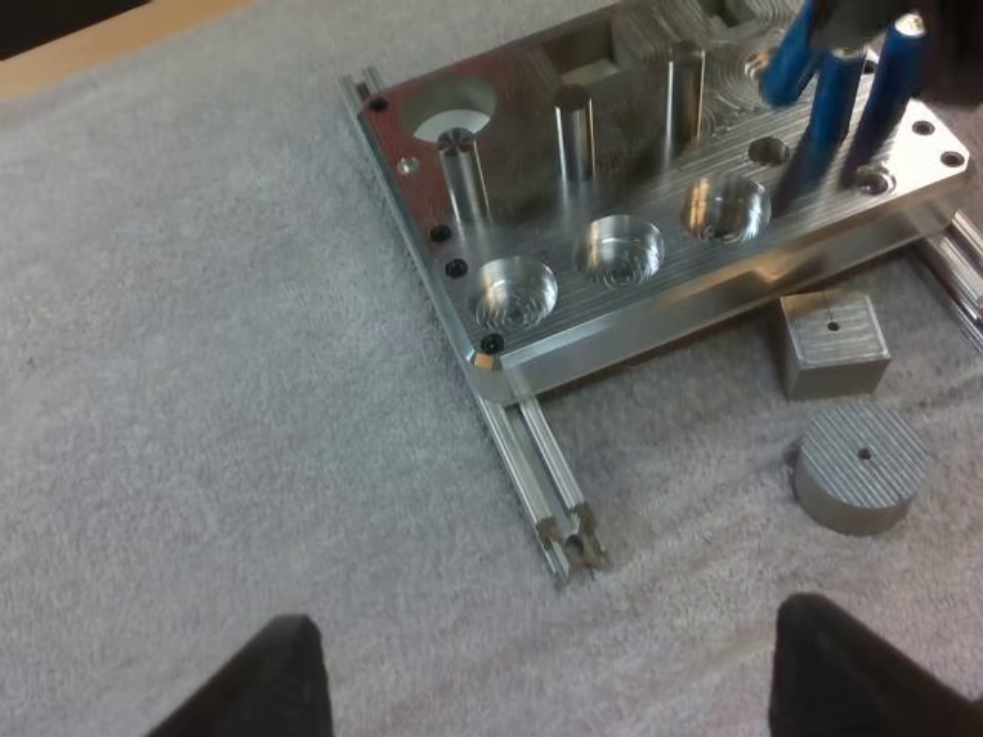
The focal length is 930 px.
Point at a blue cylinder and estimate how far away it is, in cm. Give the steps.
Position in the image: (793, 65)
Edge pixels: (780, 46), (816, 66)
Size in the image = √((816 − 780)² + (66 − 46)²) = 41 px
Physical size ≈ 1.6 cm
Depth = focal length × physical size ÷ size in the image = 930 × 1.6 ÷ 41 = 36.3 cm
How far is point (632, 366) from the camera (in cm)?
45.2
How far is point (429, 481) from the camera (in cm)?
43.2
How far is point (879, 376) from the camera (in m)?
0.42
